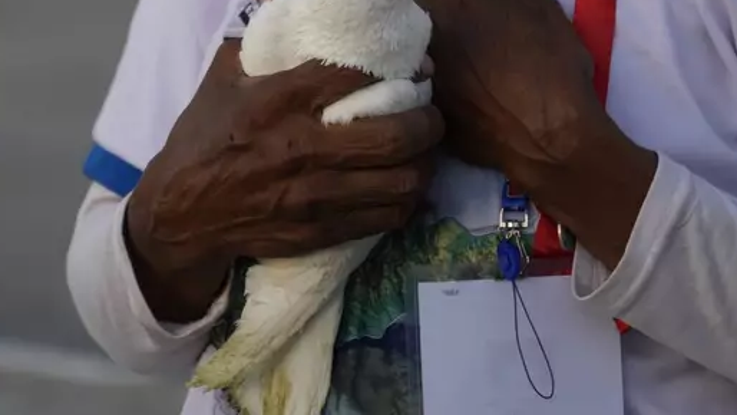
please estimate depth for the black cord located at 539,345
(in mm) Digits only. 1070
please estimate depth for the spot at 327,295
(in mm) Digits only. 1066
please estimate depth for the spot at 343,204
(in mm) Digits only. 1053
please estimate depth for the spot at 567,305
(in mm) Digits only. 1071
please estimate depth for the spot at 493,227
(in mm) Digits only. 1079
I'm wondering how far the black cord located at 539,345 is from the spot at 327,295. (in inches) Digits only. 4.2
